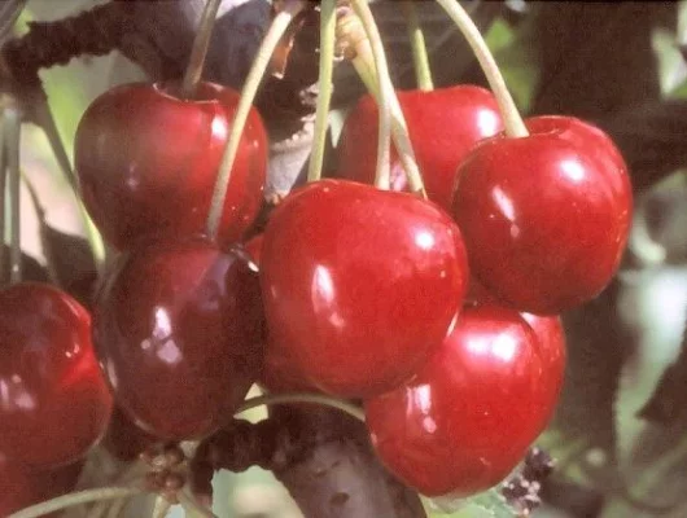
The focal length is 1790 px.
How far does the cherry stem at (373, 88) lie from the point of view of this shot? Give it in centimeters. Roughly is fine. Don't use digits.
Answer: Twenty-one centimetres
In the real world, how wide is the red cherry at (359, 284)? Give it in centimeters. Roughly is fine. Don't use digits.
Answer: Two centimetres
Please tell me the depth of the green stem at (14, 192) as seen from the camera. Give it in centimeters. Roughly is fine. Don't use digits.
Answer: Twenty-three centimetres
depth from camera for the red cherry at (359, 284)
Give it in centimeters. Roughly is fine. Don't use digits.
Answer: Nineteen centimetres
